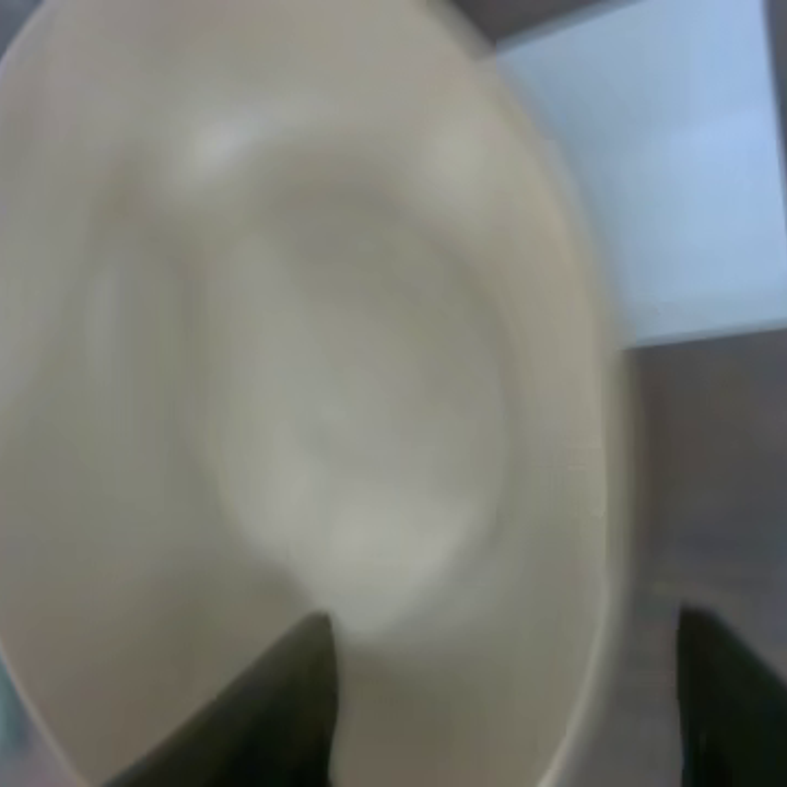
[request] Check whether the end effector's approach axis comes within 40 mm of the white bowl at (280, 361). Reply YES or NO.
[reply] NO.
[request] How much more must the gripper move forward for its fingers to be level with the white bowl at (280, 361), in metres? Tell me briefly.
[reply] To be level with the white bowl at (280, 361), the gripper must still advance 0.118 m.
